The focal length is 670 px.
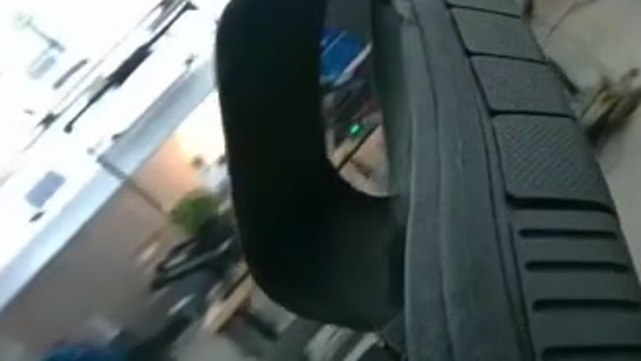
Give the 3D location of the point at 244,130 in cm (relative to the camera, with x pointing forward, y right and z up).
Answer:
(16.3, -1.7, 1.2)

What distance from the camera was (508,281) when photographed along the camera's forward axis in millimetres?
76

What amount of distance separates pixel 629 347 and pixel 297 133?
11.5 centimetres

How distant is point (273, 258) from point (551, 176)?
0.103 m

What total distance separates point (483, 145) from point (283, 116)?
8.3 centimetres

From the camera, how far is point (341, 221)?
0.183m

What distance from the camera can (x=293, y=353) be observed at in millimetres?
2978

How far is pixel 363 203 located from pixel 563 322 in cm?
11.3

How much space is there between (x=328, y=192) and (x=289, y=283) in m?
0.026

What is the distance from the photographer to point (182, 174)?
144.12 inches

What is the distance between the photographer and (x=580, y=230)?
7.8 cm

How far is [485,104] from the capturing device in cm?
9.6

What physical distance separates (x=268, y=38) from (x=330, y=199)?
0.048 m

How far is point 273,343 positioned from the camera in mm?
3002

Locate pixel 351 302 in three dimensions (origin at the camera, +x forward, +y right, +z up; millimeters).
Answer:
(174, 9, -31)

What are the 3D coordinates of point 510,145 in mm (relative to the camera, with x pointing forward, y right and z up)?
(89, 26, 5)

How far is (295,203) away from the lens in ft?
0.582

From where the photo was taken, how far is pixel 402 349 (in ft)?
0.238
